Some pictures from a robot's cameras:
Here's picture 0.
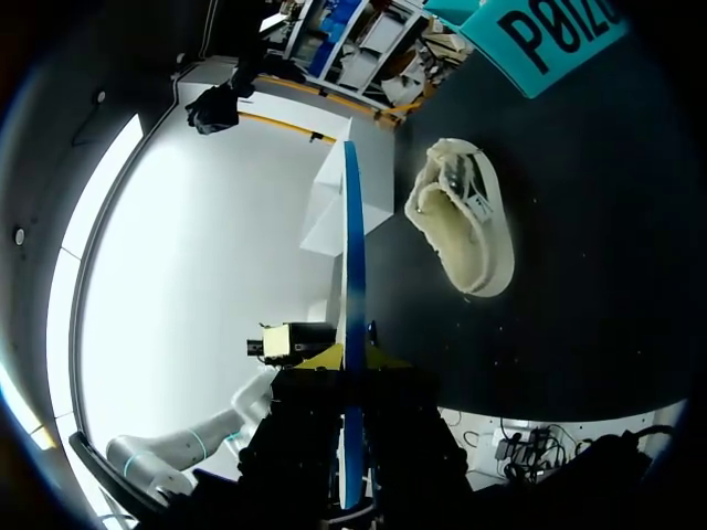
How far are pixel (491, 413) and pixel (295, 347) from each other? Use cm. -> 24.2 centimetres.
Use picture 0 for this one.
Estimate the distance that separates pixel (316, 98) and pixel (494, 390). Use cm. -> 247.3 centimetres.
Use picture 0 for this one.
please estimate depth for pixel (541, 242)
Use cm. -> 20.1 centimetres.
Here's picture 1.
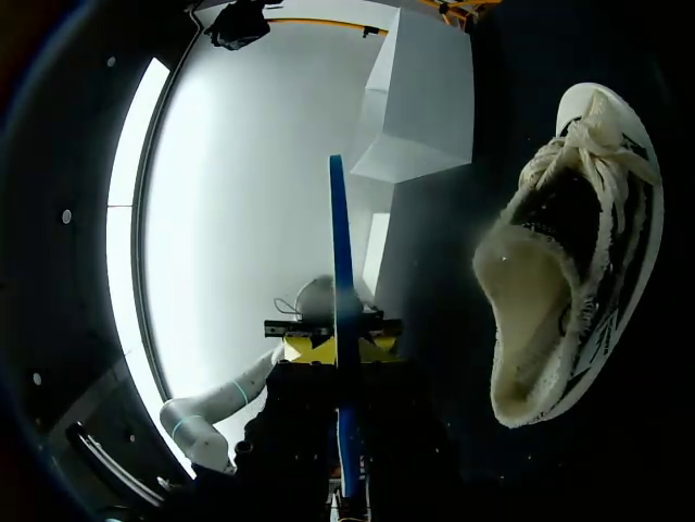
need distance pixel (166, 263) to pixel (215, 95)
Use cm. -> 128.3 centimetres.
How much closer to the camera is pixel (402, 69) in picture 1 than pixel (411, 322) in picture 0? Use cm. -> 15.4 centimetres.
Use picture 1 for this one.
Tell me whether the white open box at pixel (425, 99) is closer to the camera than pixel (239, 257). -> Yep.
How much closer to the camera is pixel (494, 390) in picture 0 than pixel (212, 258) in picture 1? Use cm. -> 114.8 centimetres.
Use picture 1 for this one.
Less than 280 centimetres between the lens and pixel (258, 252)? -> Yep.
